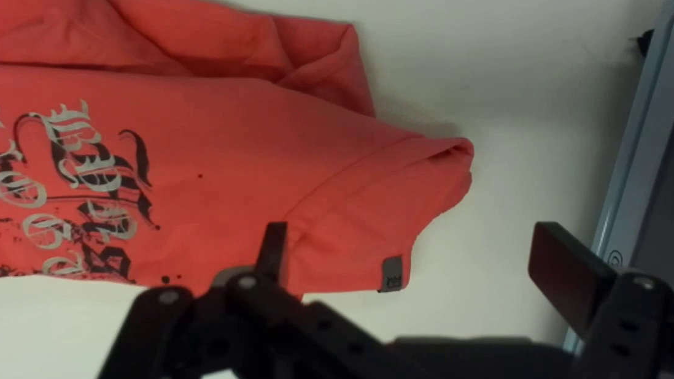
the small grey rectangular tag z-depth = 10.3 in
depth reading for pixel (628, 351) = 3.4 in
pixel (95, 214) distance from lens = 9.6 in
the printed orange-red cloth shirt at pixel (220, 151) camera depth = 8.9 in
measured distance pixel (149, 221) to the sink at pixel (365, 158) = can't see any sink
